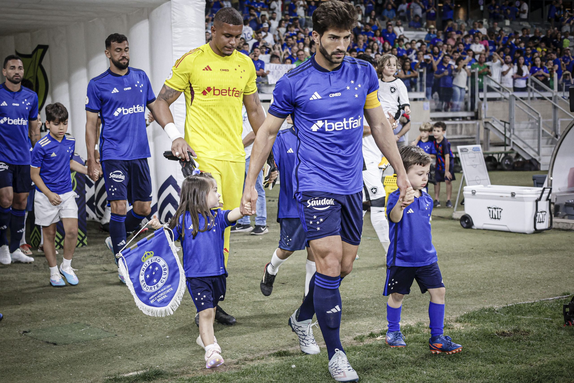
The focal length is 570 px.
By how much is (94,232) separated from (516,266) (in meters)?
6.19

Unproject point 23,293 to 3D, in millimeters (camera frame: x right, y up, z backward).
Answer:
(-2571, -996, -5582)

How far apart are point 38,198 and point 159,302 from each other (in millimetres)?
2950

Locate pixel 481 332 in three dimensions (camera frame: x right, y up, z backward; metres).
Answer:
(1.35, -0.98, -3.98)

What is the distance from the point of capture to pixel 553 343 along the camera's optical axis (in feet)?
12.2

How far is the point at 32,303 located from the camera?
5.21 m

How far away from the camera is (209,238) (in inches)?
152

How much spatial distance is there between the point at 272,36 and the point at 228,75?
15088 mm

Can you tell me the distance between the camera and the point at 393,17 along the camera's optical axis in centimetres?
2505

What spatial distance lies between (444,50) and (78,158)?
55.8 ft

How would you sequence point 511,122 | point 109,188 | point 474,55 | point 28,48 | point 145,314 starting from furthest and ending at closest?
1. point 474,55
2. point 511,122
3. point 28,48
4. point 109,188
5. point 145,314

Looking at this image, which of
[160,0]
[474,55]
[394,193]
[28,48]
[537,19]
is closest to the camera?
[394,193]

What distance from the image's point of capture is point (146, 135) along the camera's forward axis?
6.06 meters

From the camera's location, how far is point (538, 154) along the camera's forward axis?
59.0 ft

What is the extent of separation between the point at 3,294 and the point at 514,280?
498 centimetres

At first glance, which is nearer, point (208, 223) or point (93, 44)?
point (208, 223)

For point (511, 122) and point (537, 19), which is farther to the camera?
point (537, 19)

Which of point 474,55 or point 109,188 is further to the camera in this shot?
point 474,55

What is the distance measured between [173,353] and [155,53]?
5.38 meters

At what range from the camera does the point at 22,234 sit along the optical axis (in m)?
7.23

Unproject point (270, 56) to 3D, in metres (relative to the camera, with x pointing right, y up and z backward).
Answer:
(-0.47, 3.82, -16.20)

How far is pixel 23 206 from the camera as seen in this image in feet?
23.3

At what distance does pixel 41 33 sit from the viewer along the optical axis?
33.0 ft
